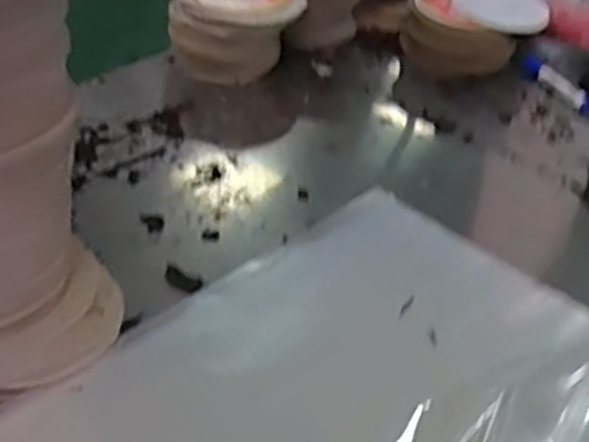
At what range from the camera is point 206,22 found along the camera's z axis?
3.141 ft

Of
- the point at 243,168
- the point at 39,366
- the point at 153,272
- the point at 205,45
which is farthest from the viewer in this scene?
the point at 205,45

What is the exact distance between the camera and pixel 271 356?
684mm

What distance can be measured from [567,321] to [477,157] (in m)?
0.33

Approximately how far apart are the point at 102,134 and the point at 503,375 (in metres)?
0.51

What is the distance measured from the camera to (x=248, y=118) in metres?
0.97

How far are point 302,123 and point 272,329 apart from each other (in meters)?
0.36

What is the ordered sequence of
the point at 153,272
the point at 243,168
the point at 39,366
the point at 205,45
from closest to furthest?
the point at 39,366 → the point at 153,272 → the point at 243,168 → the point at 205,45

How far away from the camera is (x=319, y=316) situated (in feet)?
2.33

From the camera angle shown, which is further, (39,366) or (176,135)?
(176,135)

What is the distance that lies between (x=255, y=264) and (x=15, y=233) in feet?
0.87

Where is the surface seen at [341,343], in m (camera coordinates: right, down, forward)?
(0.041, 0.105, 0.690)

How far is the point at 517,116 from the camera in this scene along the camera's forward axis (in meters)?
1.03

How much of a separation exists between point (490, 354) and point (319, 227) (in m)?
0.22

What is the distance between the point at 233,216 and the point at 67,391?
0.865 feet

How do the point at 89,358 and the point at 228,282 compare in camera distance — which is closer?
the point at 89,358

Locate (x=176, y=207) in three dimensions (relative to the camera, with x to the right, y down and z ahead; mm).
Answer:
(-116, -13, 808)

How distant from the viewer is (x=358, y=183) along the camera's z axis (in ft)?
2.81

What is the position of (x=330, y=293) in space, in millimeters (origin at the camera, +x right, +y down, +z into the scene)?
(33, 65, 727)

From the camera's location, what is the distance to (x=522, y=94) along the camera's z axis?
107.3 centimetres

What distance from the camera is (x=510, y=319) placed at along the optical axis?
26.50 inches

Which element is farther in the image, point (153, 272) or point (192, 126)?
point (192, 126)

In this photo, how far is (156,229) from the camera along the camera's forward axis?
78.0 centimetres
